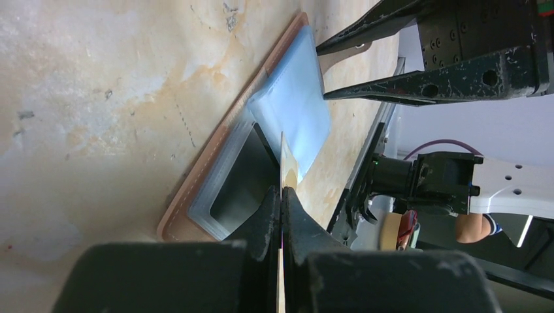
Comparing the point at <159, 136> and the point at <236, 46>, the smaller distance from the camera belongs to the point at <159, 136>.
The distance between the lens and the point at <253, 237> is 0.082m.
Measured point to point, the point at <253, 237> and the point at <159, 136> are 0.057m apart.
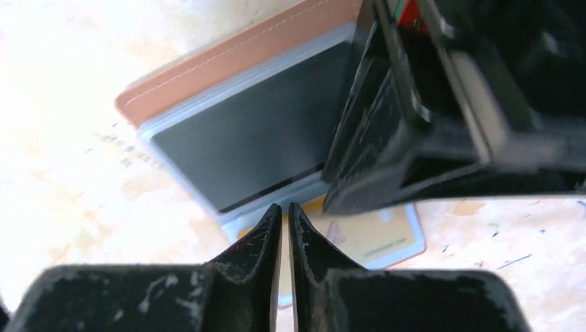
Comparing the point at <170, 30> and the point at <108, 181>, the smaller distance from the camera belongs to the point at <170, 30>.
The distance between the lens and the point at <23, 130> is 0.125m.
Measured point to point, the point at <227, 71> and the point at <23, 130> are 0.091m apart.
